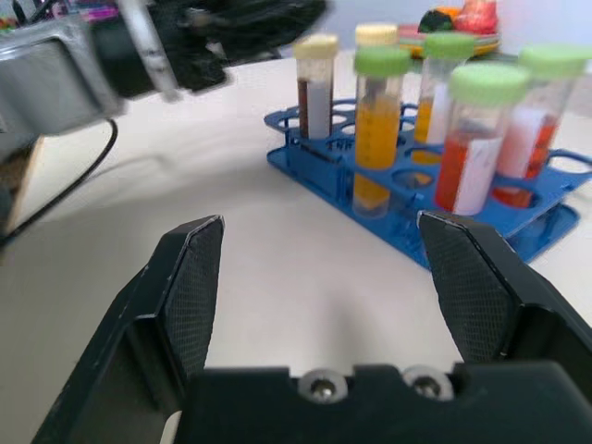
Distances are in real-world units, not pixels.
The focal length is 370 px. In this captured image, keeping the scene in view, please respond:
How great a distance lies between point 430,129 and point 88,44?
226 mm

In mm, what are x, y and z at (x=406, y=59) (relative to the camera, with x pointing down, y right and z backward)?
(-96, 68, -216)

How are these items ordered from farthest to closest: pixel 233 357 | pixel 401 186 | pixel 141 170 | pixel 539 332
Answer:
pixel 141 170 → pixel 401 186 → pixel 233 357 → pixel 539 332

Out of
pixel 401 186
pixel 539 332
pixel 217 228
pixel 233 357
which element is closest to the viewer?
pixel 539 332

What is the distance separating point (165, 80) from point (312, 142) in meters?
0.125

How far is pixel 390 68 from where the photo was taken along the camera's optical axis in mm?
213

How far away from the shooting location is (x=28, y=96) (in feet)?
0.622

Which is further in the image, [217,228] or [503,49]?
[503,49]

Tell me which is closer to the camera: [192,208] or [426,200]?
[426,200]

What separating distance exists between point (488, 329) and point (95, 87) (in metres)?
0.218

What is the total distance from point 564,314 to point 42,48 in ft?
0.765

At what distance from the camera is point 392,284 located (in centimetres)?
20.8

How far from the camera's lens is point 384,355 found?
0.556ft

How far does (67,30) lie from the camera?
18.6 centimetres

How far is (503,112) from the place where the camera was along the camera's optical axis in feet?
0.556

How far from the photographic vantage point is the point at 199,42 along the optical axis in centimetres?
19.7

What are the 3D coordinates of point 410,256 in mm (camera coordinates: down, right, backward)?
(22, 73, -227)

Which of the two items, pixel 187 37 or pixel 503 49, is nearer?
pixel 187 37

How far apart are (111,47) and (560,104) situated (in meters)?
0.249

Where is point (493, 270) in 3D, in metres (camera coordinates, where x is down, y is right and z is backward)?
(0.009, 0.038, -0.069)

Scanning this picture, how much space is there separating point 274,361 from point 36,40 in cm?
19.6

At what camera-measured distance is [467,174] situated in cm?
18.8

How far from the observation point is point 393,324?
18.4 cm
